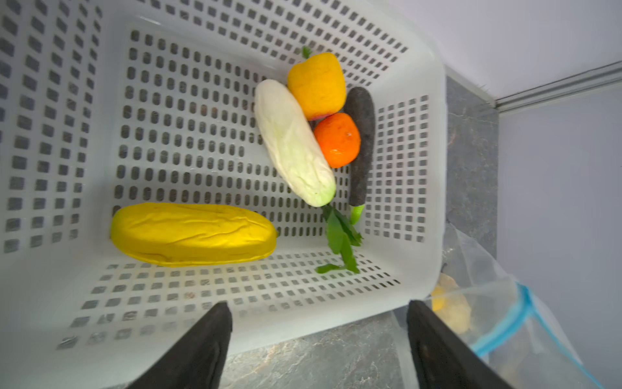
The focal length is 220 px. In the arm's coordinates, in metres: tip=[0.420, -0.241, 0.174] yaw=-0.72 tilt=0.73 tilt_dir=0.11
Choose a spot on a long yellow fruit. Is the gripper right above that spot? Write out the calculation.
Long yellow fruit: pixel (165, 234)
Spot straight below the gripper: (245, 261)
Error right in the image ≈ -0.057 m
Error up in the image ≈ 0.026 m
Image right, in the arm's axes = (cos(yaw), sin(yaw)) = (cos(-0.72), sin(-0.72)) = (0.752, -0.659)
Image up, in the arm's axes = (-sin(yaw), cos(yaw)) = (0.659, 0.752)
Move = error right × image right + error up × image up = -0.057 × (0.752, -0.659) + 0.026 × (0.659, 0.752) = (-0.026, 0.057) m
Target = tip + move = (0.420, -0.241) + (-0.026, 0.057) = (0.394, -0.184) m
Length of the move = √((-0.026)² + 0.057²) = 0.063 m
Lined up (within 0.02 m)? 0.063 ≥ 0.02, so no
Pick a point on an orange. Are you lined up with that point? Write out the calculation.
Orange: pixel (335, 133)
Spot straight below the gripper: (245, 261)
Error right in the image ≈ 0.095 m
Error up in the image ≈ 0.118 m
Image right, in the arm's axes = (cos(yaw), sin(yaw)) = (cos(-0.72), sin(-0.72)) = (0.752, -0.659)
Image up, in the arm's axes = (-sin(yaw), cos(yaw)) = (0.659, 0.752)
Move = error right × image right + error up × image up = 0.095 × (0.752, -0.659) + 0.118 × (0.659, 0.752) = (0.149, 0.026) m
Target = tip + move = (0.420, -0.241) + (0.149, 0.026) = (0.569, -0.215) m
Length of the move = √(0.149² + 0.026²) = 0.151 m
Lined up (within 0.02 m)? 0.151 ≥ 0.02, so no
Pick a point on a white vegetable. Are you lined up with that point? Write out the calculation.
White vegetable: pixel (296, 156)
Spot straight below the gripper: (245, 261)
Error right in the image ≈ 0.048 m
Error up in the image ≈ 0.090 m
Image right, in the arm's axes = (cos(yaw), sin(yaw)) = (cos(-0.72), sin(-0.72)) = (0.752, -0.659)
Image up, in the arm's axes = (-sin(yaw), cos(yaw)) = (0.659, 0.752)
Move = error right × image right + error up × image up = 0.048 × (0.752, -0.659) + 0.090 × (0.659, 0.752) = (0.095, 0.036) m
Target = tip + move = (0.420, -0.241) + (0.095, 0.036) = (0.515, -0.205) m
Length of the move = √(0.095² + 0.036²) = 0.102 m
Lined up (within 0.02 m)? 0.102 ≥ 0.02, so no
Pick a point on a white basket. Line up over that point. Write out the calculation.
White basket: pixel (128, 81)
Spot straight below the gripper: (245, 261)
Error right in the image ≈ -0.089 m
Error up in the image ≈ 0.144 m
Image right, in the arm's axes = (cos(yaw), sin(yaw)) = (cos(-0.72), sin(-0.72)) = (0.752, -0.659)
Image up, in the arm's axes = (-sin(yaw), cos(yaw)) = (0.659, 0.752)
Move = error right × image right + error up × image up = -0.089 × (0.752, -0.659) + 0.144 × (0.659, 0.752) = (0.028, 0.167) m
Target = tip + move = (0.420, -0.241) + (0.028, 0.167) = (0.448, -0.074) m
Length of the move = √(0.028² + 0.167²) = 0.169 m
Already lined up (within 0.02 m)? 0.169 ≥ 0.02, so no
